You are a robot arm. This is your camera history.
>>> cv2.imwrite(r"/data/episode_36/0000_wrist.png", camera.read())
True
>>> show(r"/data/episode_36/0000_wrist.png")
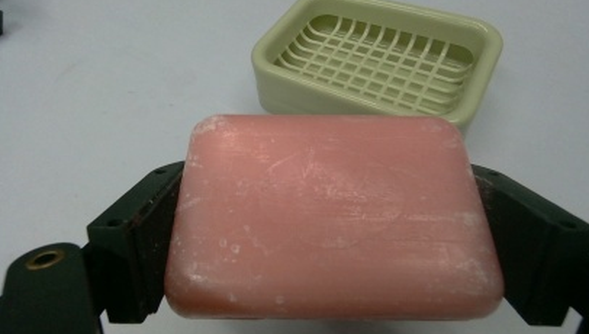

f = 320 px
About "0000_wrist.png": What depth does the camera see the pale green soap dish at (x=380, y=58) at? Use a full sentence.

The scene depth at the pale green soap dish at (x=380, y=58) is 0.187 m.

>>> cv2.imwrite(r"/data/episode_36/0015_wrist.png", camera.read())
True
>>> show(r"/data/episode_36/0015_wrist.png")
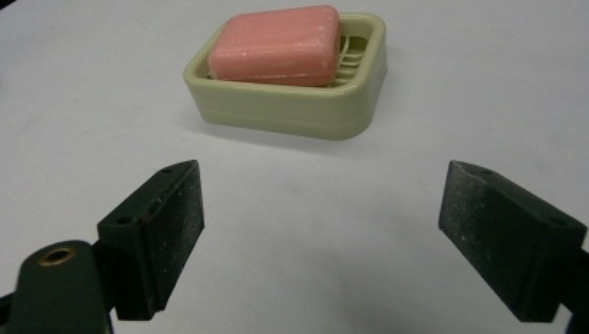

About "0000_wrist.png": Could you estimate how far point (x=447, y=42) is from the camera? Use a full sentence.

The estimated depth of point (x=447, y=42) from the camera is 0.181 m.

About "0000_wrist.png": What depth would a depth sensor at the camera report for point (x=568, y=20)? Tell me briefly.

The camera sees point (x=568, y=20) at a depth of 0.208 m.

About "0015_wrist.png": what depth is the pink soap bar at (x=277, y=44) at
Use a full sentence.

The z-distance from the camera to the pink soap bar at (x=277, y=44) is 0.180 m.

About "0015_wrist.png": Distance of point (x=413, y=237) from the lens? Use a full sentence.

Seen from the camera, point (x=413, y=237) lies at a depth of 0.143 m.

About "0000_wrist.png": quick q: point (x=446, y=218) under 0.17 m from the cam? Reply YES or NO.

YES.

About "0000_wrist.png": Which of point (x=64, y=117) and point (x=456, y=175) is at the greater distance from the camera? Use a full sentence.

Of point (x=64, y=117) and point (x=456, y=175), the one farther from the camera is point (x=64, y=117).

